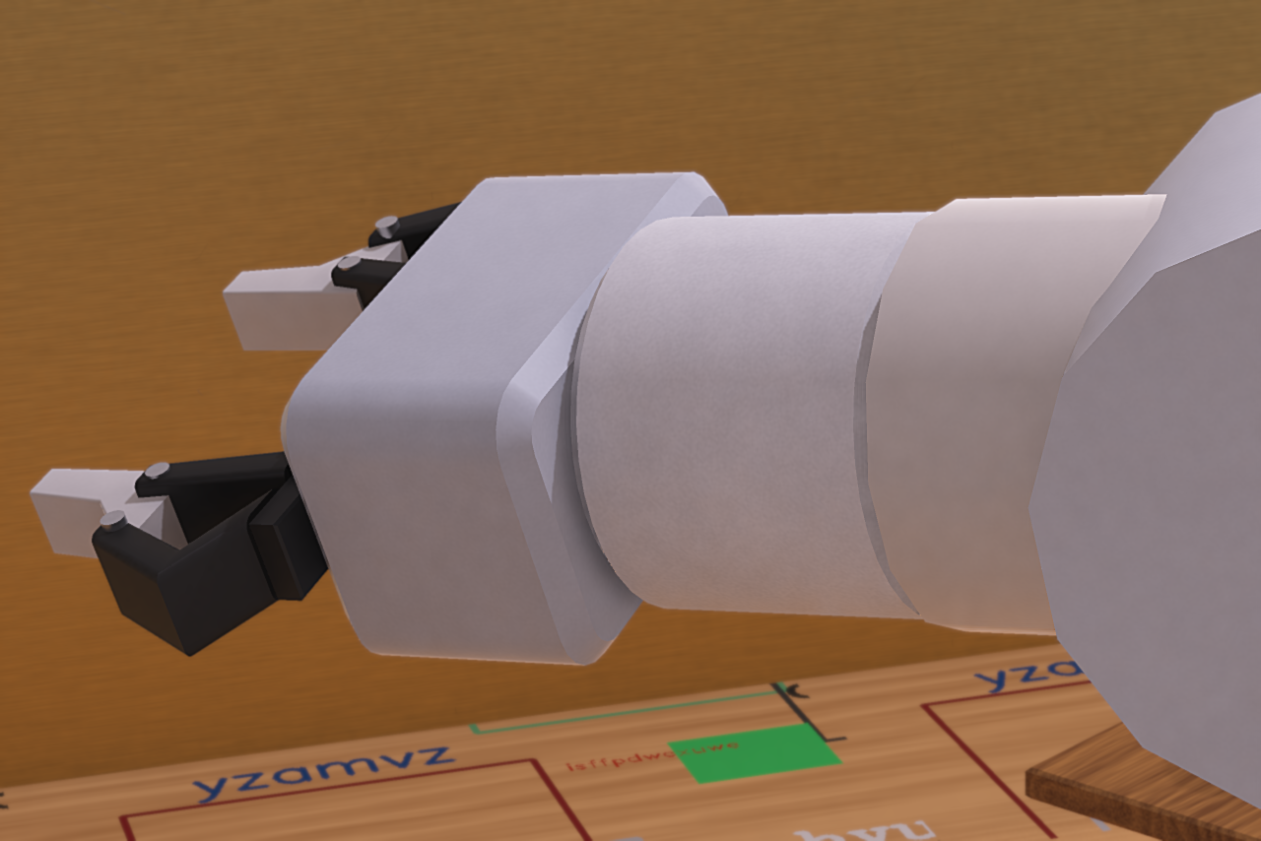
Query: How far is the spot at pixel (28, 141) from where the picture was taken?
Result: around 1.062 m
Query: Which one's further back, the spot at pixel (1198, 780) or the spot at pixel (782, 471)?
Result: the spot at pixel (1198, 780)
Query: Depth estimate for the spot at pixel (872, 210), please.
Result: around 1.143 m
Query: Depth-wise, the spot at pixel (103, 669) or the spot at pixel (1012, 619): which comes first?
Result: the spot at pixel (1012, 619)
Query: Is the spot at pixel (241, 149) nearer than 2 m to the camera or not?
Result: yes
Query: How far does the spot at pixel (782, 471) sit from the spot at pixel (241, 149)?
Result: around 0.519 m
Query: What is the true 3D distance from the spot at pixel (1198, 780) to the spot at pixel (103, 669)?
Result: around 0.395 m
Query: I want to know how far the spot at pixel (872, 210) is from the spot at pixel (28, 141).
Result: around 0.263 m
